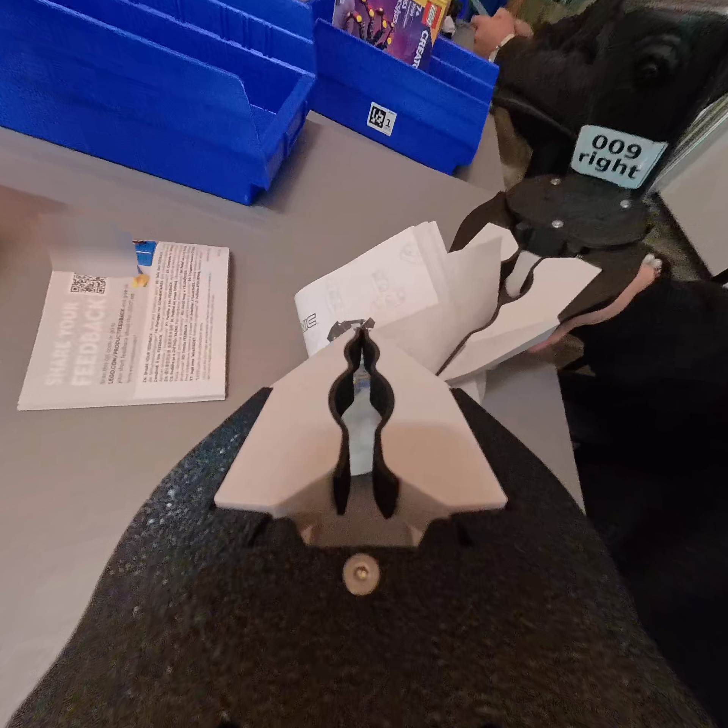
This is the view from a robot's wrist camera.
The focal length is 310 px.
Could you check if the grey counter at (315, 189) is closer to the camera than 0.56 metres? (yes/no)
Yes.
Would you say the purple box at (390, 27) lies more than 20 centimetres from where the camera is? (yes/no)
Yes.
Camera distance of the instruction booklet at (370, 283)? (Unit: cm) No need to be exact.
The camera is 14 centimetres from the instruction booklet at (370, 283).
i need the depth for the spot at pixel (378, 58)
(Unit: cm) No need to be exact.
Its depth is about 39 centimetres.
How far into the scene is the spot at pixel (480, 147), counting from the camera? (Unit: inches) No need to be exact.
23 inches or so.
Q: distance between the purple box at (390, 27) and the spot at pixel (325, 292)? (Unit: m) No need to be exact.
My estimate is 0.49 metres.
